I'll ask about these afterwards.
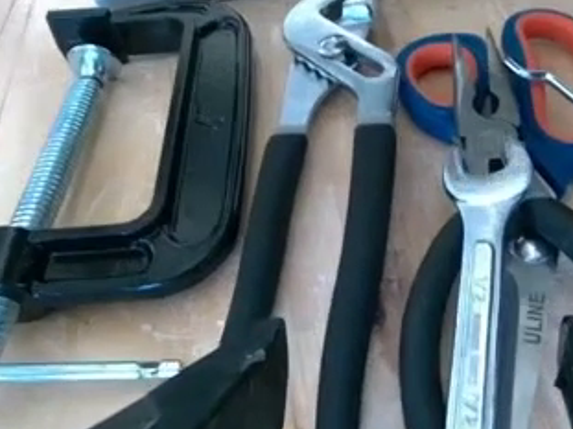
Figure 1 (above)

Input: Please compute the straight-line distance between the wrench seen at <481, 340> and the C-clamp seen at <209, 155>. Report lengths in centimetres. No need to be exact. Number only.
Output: 12
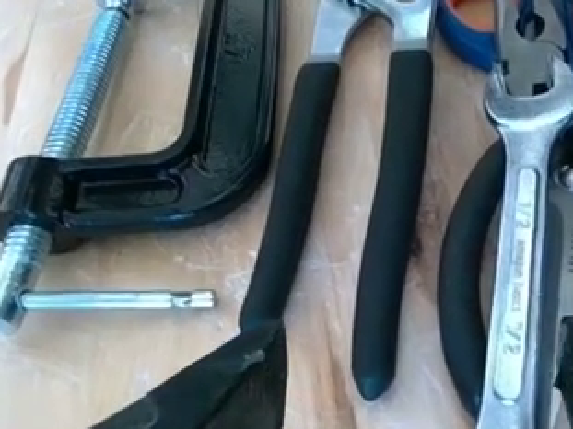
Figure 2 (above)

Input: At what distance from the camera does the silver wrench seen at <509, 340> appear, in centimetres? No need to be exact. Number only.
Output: 13
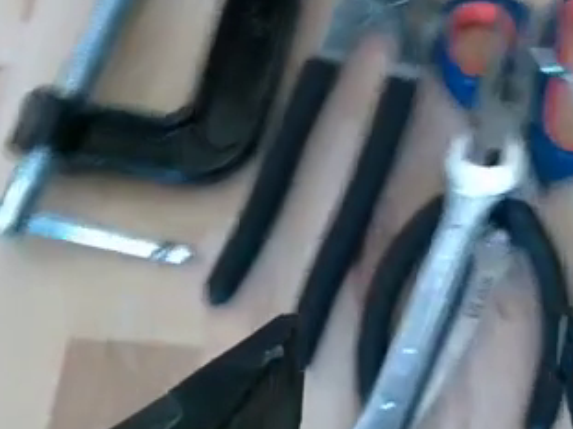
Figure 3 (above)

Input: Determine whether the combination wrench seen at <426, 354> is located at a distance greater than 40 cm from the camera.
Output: No
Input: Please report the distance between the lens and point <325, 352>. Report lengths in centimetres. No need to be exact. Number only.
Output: 20
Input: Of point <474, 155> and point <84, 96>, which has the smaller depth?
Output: point <474, 155>
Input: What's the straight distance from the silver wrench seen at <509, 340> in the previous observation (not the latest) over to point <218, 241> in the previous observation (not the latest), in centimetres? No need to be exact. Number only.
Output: 9
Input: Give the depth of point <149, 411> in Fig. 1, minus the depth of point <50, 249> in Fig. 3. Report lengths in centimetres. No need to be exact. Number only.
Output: -15
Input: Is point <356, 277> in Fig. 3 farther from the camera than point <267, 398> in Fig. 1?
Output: Yes
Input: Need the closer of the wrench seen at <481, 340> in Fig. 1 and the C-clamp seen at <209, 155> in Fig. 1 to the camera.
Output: wrench
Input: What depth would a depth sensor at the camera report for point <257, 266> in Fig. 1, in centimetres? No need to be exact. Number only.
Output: 19
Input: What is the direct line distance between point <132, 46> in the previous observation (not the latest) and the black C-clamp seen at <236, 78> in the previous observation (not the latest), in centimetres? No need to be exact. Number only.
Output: 7
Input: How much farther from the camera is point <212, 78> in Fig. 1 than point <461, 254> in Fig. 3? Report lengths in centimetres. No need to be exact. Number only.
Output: 6
